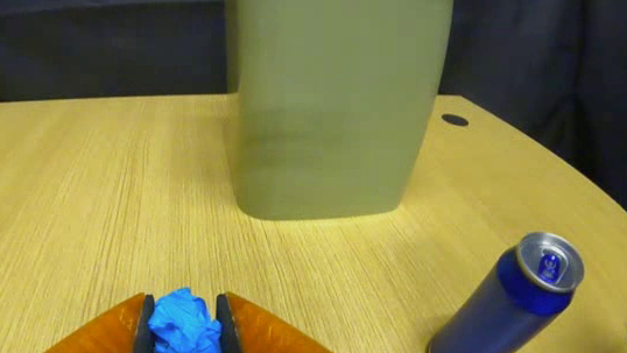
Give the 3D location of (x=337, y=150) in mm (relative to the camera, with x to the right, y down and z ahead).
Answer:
(20, -23, 302)

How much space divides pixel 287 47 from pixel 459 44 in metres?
0.672

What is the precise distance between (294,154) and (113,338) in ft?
0.715

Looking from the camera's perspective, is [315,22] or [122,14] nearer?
[315,22]

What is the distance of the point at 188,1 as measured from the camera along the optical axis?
55.9 centimetres

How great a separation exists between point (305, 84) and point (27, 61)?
1.846 ft

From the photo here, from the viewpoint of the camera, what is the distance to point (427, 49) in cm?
27.0

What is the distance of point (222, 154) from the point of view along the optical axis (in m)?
0.436

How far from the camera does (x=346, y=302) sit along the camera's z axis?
0.259 m

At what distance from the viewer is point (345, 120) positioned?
11.30 inches

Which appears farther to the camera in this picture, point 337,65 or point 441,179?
point 441,179

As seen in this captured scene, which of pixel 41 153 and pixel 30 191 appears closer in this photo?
pixel 30 191

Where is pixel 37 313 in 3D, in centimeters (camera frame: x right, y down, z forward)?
(-17.4, 11.4, 18.5)

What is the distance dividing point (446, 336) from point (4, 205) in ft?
1.309

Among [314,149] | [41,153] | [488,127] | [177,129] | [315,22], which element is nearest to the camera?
[315,22]

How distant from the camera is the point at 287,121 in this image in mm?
277

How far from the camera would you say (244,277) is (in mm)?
265

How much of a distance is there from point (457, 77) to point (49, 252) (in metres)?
0.848

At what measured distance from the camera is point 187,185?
36.6cm

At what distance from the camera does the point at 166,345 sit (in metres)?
0.113

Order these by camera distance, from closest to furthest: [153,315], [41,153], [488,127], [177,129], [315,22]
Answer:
[153,315] < [315,22] < [41,153] < [177,129] < [488,127]

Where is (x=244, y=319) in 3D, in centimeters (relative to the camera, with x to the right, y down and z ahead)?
(-2.1, 5.9, 12.5)

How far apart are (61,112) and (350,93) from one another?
49.1 centimetres
